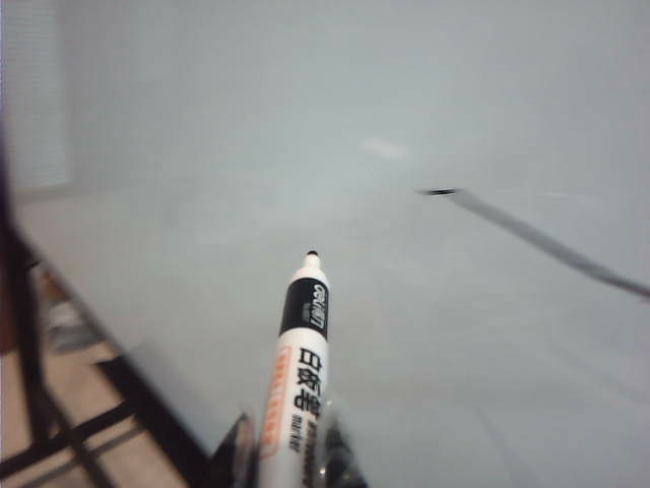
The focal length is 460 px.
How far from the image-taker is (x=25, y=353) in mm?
908

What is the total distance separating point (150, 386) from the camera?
0.56 m

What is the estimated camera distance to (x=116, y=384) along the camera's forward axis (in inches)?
21.81

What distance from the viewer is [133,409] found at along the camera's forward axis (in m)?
0.53

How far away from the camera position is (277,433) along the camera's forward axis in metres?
0.09

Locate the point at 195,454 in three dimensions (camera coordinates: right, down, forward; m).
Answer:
(-0.145, 0.228, 0.498)

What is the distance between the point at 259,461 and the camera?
0.08m

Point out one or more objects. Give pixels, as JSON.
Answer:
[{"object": "pen", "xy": [302, 367]}]

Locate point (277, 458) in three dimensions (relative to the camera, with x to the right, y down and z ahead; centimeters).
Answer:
(-0.9, 3.8, 8.2)

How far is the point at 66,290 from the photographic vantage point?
680mm

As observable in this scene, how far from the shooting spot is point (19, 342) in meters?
0.89
